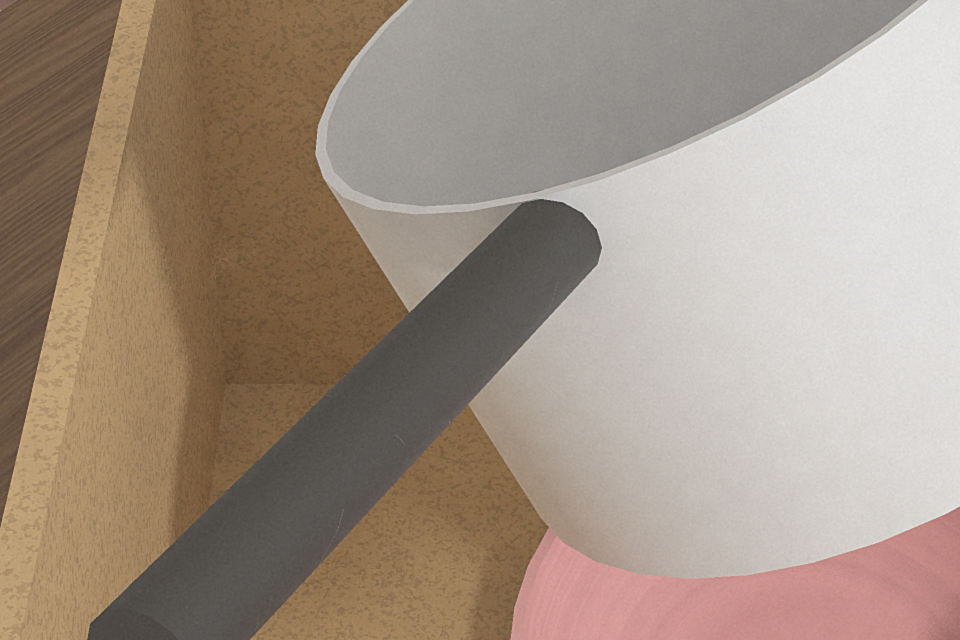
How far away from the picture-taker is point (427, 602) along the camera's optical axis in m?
0.863

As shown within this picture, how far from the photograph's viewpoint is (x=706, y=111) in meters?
0.738

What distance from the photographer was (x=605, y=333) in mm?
565

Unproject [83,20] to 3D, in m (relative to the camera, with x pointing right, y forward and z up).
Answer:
(-0.183, 1.151, 0.138)

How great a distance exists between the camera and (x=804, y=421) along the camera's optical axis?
0.568m

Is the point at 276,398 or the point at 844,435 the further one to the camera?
the point at 276,398

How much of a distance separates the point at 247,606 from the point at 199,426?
1.465ft

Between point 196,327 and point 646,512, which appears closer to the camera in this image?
point 646,512

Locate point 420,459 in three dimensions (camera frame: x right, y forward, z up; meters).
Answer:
(-0.022, 0.918, -0.051)

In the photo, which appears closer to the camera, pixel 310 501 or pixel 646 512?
pixel 310 501

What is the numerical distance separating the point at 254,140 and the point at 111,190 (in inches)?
7.74

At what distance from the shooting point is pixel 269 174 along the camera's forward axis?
0.887 metres

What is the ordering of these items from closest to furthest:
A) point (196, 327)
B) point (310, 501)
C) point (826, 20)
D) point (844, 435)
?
point (310, 501)
point (844, 435)
point (826, 20)
point (196, 327)

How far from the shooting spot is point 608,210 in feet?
1.781

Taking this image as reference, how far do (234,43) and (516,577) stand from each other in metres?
0.209

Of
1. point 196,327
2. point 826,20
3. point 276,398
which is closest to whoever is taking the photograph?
point 826,20

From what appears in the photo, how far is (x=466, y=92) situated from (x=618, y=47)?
0.170 ft

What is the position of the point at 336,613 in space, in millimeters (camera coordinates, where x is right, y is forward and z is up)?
(-49, 859, -101)

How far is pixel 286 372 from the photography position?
3.106ft

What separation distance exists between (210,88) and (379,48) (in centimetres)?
19.7

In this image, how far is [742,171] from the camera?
0.535 m

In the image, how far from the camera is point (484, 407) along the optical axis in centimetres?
62.3

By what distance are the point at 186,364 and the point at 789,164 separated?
347 mm
